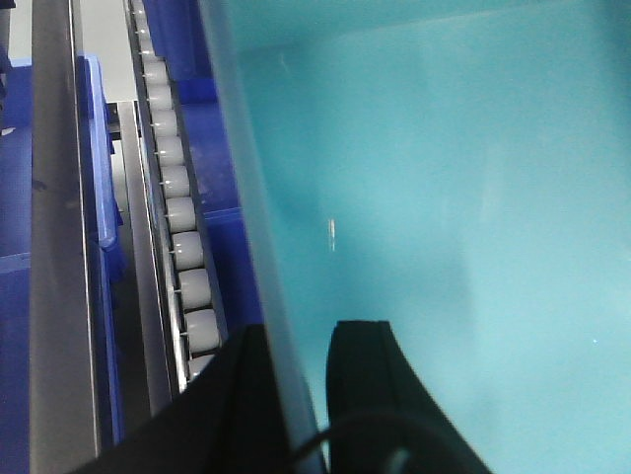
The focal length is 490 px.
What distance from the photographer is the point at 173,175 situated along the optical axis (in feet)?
1.462

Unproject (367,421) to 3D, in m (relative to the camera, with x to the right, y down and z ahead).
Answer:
(0.010, 0.031, 0.074)

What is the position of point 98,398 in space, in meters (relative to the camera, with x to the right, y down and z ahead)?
(-0.131, 0.116, 0.312)

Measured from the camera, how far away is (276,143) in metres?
0.203

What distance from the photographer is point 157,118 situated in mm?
473

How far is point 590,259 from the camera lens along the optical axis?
0.200 meters

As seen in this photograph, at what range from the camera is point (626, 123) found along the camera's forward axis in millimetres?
208

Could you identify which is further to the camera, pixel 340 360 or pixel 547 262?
pixel 547 262

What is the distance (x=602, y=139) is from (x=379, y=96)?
9.6 centimetres

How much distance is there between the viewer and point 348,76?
8.17 inches

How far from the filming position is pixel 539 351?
19.4cm

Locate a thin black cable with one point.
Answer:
[345, 428]

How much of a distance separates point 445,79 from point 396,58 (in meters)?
0.022

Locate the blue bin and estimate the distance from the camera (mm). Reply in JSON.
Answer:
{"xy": [444, 197], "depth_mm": 200}

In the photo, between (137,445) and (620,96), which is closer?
(137,445)

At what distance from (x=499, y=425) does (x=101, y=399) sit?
0.808 ft

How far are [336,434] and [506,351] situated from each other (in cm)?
14.5

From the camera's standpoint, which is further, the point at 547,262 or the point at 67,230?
the point at 67,230

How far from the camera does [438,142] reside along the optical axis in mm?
203
